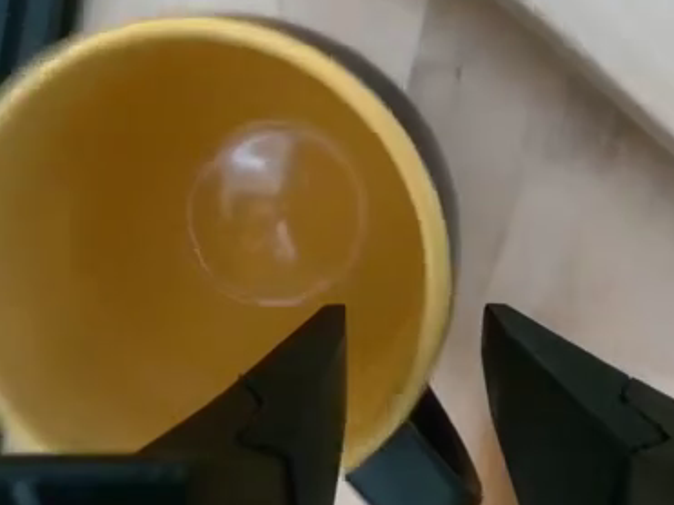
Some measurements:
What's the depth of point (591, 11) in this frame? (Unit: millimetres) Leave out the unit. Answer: 146
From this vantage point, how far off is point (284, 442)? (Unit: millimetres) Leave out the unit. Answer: 61
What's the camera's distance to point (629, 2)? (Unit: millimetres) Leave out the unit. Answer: 145
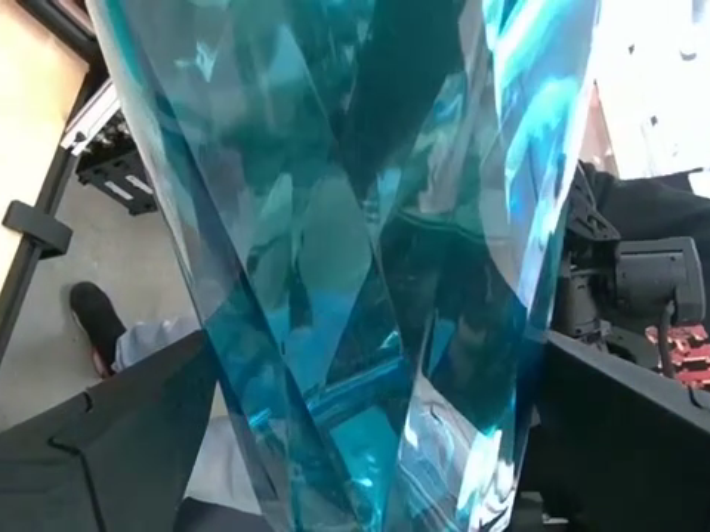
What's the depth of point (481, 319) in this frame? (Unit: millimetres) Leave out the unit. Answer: 83
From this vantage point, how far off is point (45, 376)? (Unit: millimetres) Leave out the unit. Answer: 1116
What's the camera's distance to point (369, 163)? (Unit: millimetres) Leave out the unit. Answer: 75
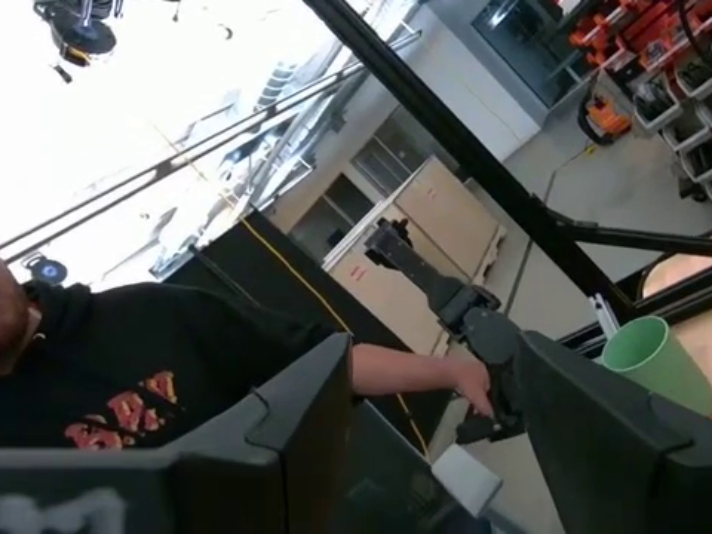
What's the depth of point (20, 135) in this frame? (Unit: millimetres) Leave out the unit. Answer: 2945
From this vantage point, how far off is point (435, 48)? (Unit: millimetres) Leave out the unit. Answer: 5253
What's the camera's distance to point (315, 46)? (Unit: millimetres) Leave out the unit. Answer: 4674
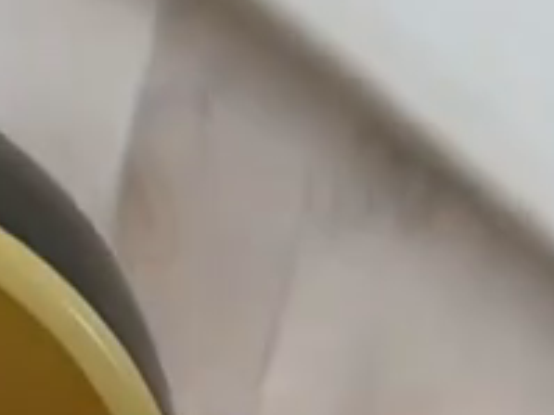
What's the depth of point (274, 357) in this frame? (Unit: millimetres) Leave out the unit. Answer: 229
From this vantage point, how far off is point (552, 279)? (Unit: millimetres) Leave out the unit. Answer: 241
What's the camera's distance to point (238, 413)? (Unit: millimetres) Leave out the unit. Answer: 227
